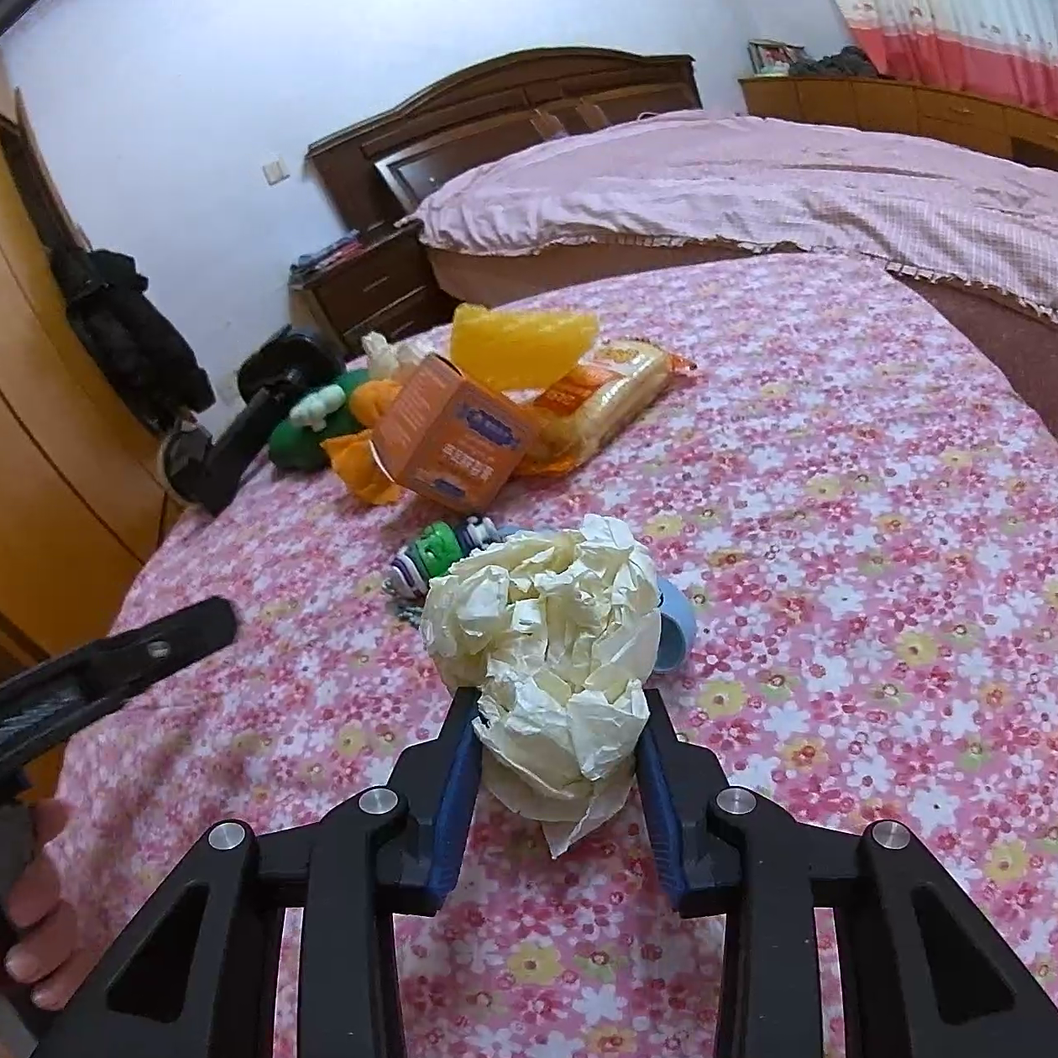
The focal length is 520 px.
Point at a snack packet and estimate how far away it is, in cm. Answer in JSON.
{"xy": [609, 396], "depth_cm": 21.2}
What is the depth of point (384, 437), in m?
0.20
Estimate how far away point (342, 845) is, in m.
0.06
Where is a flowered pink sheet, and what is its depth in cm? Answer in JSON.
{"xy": [910, 665], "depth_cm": 12.0}
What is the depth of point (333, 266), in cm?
136.1
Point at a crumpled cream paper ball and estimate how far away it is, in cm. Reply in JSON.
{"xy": [549, 641], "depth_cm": 10.9}
